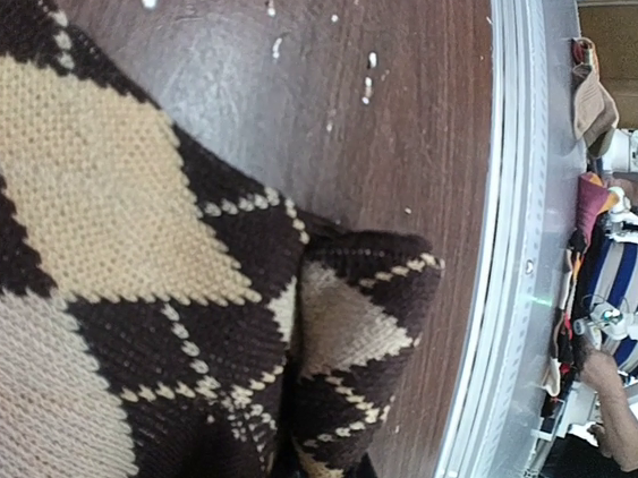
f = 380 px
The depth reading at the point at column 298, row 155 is 9 cm.
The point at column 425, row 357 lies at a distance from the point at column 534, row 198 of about 16 cm.
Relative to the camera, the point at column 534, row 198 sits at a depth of 24 cm.
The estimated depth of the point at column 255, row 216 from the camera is 7 cm.
